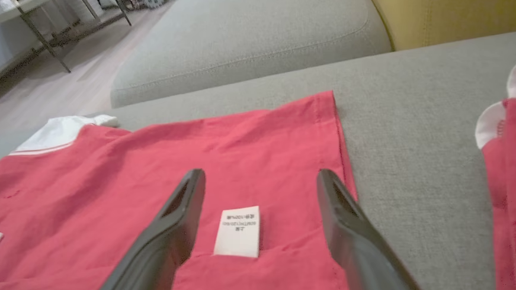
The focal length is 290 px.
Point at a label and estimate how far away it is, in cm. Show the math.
Location: (237, 230)
Opposite edges: (236, 255), (238, 208)
Apparent size = √((238 − 236)² + (255 − 208)²) = 47 px
Real size ≈ 2.9 cm
Depth = focal length × real size / apparent size = 290 × 2.9 / 47 = 17.9 cm
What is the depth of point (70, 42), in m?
2.38
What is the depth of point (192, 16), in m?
0.66
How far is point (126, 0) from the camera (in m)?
2.70
